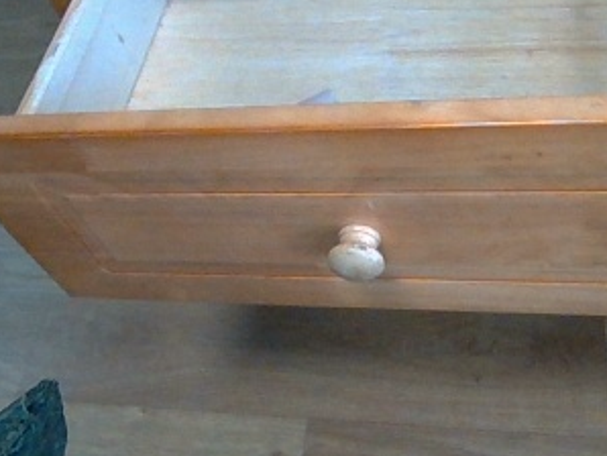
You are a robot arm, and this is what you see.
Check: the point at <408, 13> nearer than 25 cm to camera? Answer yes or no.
No.
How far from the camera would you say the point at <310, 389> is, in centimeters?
The point at <310, 389> appears at a camera distance of 69.7 cm.
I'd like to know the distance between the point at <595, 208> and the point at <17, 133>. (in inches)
The distance separating the point at <595, 208> and the point at <17, 133> is roughly 9.5 in.
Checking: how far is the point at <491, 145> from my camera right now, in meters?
The point at <491, 145> has a depth from the camera of 0.298 m.
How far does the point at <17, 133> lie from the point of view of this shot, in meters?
From the lens, the point at <17, 133> is about 0.344 m away.
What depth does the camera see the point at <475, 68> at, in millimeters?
The point at <475, 68> is at a depth of 452 mm.
